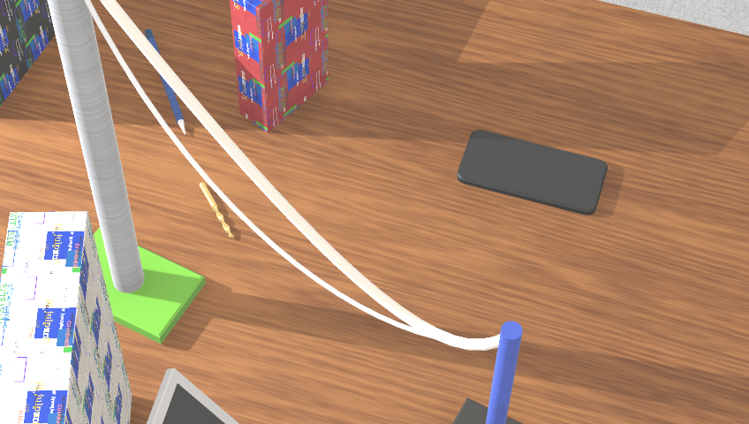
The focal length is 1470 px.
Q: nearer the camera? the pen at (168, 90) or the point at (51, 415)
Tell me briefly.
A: The point at (51, 415).
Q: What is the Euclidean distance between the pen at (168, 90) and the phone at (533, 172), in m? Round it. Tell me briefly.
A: Somewhere around 0.4 m.
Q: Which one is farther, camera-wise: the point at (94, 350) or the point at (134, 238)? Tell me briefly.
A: The point at (134, 238) is deeper.
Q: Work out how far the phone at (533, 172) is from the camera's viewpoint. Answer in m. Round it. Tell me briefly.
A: Approximately 1.5 m.
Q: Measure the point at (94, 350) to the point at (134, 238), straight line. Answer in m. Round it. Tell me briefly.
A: Approximately 0.2 m.
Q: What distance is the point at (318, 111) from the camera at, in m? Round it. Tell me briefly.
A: About 1.5 m.
